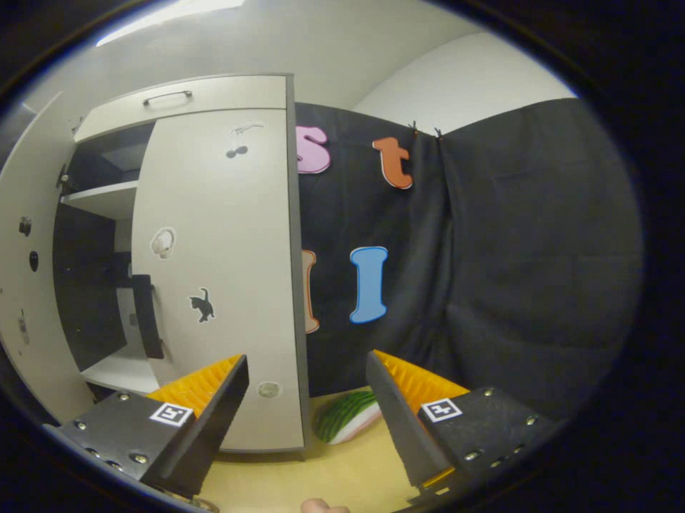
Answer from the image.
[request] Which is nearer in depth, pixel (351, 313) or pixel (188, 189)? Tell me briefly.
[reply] Going with pixel (188, 189).
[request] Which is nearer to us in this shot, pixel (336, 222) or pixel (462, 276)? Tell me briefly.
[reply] The nearer one is pixel (336, 222).
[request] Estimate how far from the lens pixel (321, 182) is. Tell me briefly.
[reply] 0.730 m or so.
